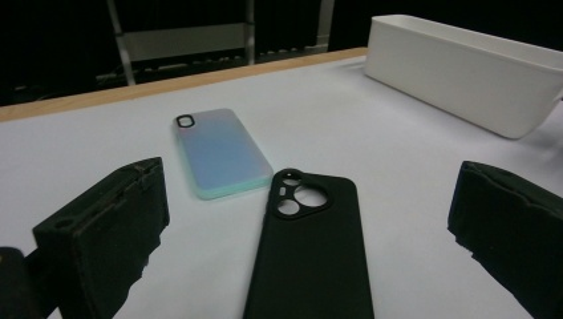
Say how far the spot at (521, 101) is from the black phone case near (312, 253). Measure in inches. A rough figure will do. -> 13
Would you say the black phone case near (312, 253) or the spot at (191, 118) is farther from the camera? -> spot at (191, 118)
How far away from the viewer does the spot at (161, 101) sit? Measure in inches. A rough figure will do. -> 16
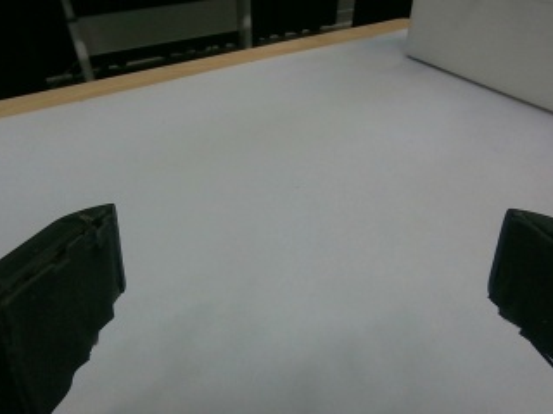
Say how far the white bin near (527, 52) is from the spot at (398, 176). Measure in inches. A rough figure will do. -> 8
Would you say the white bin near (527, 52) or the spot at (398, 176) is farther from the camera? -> white bin near (527, 52)
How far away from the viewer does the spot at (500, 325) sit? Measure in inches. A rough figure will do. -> 7
